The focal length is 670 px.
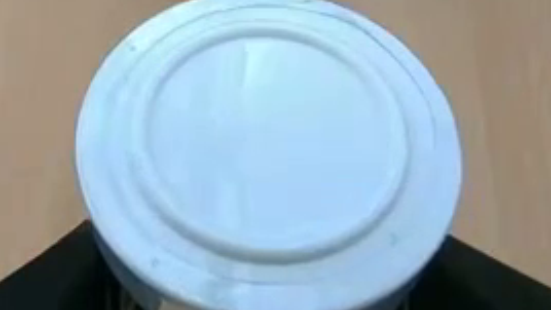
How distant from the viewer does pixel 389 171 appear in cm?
7.8

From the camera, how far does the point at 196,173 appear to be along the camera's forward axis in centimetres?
7.6

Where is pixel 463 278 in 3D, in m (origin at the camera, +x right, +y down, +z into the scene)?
(0.022, 0.015, 0.084)

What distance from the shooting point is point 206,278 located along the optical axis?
0.073 m

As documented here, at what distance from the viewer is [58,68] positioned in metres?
0.207

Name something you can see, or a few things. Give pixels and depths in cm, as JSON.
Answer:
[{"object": "white-lidded spice jar", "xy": [266, 157], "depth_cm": 7.8}]

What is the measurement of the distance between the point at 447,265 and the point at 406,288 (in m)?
0.014

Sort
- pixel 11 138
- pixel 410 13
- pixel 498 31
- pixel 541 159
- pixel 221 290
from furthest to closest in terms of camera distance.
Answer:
pixel 498 31 > pixel 541 159 > pixel 410 13 > pixel 11 138 > pixel 221 290

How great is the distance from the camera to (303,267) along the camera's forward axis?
74 millimetres

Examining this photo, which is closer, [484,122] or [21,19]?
[21,19]

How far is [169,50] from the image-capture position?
8.3 centimetres

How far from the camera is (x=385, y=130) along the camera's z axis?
8.1 cm

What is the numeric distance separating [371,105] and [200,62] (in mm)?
22

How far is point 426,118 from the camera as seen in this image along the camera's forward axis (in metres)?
0.083

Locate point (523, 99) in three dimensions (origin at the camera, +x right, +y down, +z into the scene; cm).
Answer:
(13.5, -3.1, 38.7)

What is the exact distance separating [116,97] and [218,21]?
0.056ft
